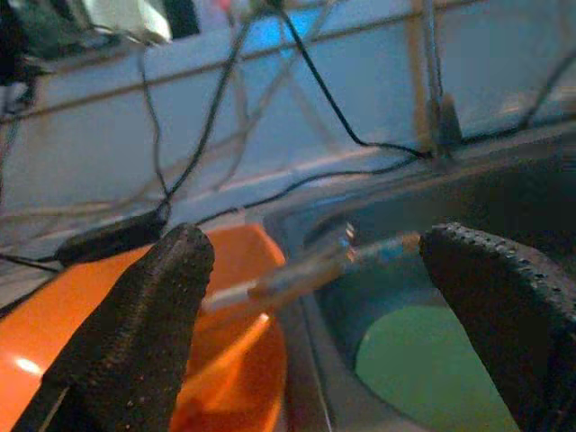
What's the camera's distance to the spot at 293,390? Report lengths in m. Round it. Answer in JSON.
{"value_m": 0.21}
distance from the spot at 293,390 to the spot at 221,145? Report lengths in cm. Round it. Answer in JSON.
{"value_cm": 37}
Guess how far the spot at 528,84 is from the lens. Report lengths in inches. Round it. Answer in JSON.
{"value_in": 21}
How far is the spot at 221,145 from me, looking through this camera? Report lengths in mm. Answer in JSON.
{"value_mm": 506}
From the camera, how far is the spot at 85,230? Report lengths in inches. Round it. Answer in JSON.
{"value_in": 21}
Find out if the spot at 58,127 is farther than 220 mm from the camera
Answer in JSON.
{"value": true}
